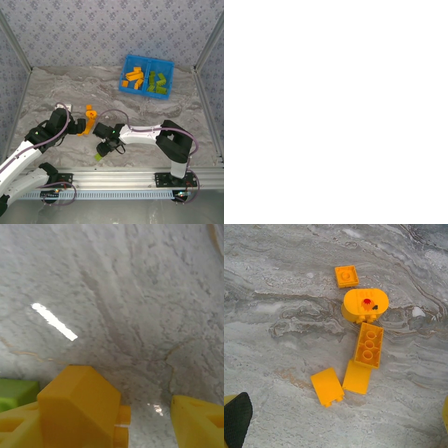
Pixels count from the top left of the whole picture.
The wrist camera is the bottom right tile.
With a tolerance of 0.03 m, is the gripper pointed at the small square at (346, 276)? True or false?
True.

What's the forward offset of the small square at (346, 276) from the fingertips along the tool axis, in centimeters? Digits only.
24.6

